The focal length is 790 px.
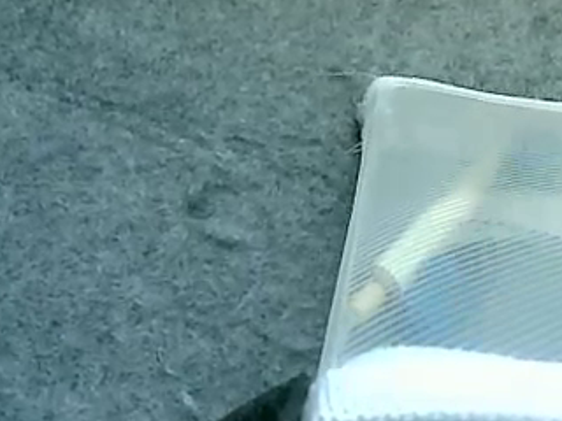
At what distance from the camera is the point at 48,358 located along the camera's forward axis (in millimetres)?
277

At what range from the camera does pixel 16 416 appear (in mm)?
273

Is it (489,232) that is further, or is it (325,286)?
(325,286)

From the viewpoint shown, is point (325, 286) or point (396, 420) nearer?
point (396, 420)

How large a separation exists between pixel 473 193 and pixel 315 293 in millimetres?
65

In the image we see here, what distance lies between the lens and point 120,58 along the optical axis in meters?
0.299

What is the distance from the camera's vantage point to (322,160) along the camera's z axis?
0.288 meters

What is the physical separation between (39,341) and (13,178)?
2.31 inches

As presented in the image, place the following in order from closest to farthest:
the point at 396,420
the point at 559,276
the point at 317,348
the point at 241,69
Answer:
the point at 396,420 → the point at 559,276 → the point at 317,348 → the point at 241,69

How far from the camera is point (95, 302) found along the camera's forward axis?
0.280 metres

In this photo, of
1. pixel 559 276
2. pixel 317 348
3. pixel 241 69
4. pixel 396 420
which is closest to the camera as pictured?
pixel 396 420

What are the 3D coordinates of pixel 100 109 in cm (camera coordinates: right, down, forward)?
(-6.4, -3.6, 29.5)

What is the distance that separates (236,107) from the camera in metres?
0.293

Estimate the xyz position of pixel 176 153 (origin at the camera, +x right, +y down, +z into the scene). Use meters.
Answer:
(-0.037, -0.020, 0.291)

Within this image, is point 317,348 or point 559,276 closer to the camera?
point 559,276

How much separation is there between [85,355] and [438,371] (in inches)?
6.96

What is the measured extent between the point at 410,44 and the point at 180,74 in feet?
0.278

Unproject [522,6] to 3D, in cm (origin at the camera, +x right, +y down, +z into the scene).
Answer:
(9.0, -7.6, 29.8)

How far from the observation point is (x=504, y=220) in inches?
10.24

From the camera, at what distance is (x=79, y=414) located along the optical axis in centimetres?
27.2

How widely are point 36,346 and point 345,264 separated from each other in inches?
4.34

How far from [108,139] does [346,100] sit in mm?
87

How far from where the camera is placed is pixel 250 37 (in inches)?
11.76
